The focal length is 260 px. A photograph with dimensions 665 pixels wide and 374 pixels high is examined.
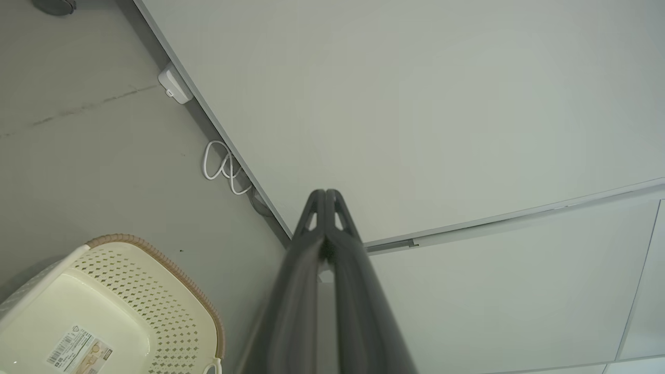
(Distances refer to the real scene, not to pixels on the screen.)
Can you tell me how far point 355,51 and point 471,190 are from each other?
52.8 centimetres

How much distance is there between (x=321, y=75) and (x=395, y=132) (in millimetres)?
246

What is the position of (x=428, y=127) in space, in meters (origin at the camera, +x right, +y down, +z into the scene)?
(0.255, -0.135, 0.673)

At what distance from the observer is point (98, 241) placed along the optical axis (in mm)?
308

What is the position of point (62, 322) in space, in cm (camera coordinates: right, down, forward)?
(-40.0, 21.4, 34.8)

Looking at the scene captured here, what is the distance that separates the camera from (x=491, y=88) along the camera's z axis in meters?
0.604

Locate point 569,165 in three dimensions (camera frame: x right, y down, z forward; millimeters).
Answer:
(661, -36, 684)

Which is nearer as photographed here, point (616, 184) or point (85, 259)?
point (85, 259)

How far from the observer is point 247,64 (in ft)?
2.067

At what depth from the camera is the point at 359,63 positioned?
606 millimetres

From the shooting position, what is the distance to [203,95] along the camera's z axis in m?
0.685

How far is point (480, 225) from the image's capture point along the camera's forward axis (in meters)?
0.857

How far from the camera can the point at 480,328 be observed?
43.74 inches

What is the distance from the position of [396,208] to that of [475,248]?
32.7cm

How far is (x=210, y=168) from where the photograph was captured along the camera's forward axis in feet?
2.472

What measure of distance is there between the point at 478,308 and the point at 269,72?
118.5 centimetres

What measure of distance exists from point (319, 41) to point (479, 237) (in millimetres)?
786

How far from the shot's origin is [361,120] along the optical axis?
26.81 inches

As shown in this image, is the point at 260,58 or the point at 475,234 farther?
the point at 475,234

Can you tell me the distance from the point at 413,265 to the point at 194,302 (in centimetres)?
76.8

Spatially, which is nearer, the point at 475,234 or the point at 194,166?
the point at 194,166

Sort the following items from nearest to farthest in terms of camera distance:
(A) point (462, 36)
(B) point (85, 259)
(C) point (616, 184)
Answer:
(B) point (85, 259) → (A) point (462, 36) → (C) point (616, 184)

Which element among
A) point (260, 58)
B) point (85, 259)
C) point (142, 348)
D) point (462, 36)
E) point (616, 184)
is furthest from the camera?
point (616, 184)
